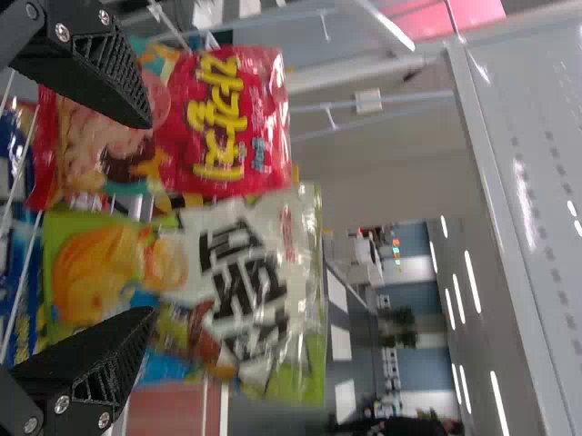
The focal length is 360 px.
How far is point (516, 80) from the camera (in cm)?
30.9
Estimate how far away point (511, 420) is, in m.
5.40
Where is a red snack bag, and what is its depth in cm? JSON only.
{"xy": [216, 143], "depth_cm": 31.0}
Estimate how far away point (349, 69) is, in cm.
38.0
